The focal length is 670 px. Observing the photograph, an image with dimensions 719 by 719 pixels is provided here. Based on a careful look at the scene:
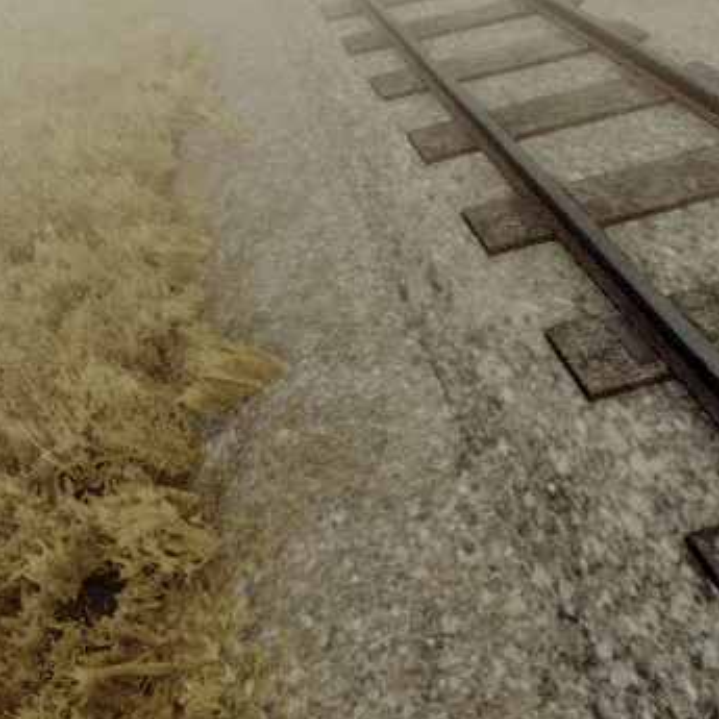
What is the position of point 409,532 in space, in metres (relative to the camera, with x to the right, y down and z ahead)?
(0.22, 0.73, 2.87)

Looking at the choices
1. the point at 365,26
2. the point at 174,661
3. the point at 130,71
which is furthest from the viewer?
the point at 130,71

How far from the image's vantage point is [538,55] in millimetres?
5747

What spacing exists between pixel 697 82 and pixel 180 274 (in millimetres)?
4007

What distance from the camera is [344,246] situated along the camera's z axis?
445 cm

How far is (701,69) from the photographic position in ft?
16.7

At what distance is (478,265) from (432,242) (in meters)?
0.41

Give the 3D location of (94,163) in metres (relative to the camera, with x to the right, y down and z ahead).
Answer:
(-2.50, -1.87, 6.37)

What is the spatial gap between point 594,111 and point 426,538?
362 cm

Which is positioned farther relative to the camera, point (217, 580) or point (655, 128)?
point (655, 128)

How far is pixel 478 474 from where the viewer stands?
3.02m

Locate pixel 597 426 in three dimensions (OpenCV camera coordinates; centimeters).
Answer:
(105, 29, 291)

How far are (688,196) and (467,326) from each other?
166cm

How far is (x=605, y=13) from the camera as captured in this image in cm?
639

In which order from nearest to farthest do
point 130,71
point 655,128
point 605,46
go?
point 655,128 < point 605,46 < point 130,71

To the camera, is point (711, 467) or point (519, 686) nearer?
point (519, 686)

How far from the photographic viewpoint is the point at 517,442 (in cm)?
299

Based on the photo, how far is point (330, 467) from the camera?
10.4 feet

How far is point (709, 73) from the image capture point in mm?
5009

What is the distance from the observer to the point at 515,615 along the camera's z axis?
255cm

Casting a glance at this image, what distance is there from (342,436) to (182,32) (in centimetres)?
649

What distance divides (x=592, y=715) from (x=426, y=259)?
2.56 meters

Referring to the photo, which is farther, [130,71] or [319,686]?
[130,71]
